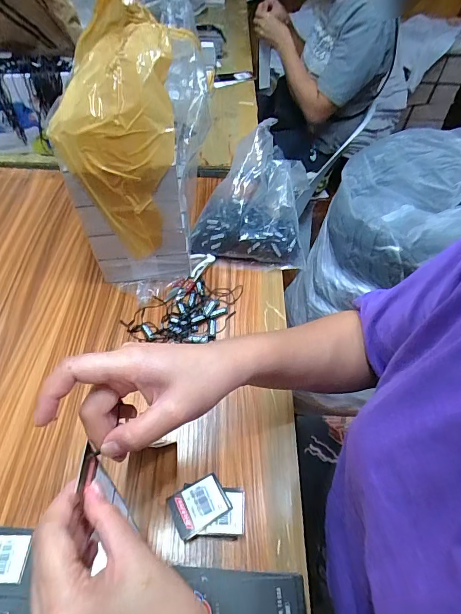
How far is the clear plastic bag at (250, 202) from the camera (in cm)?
56.5
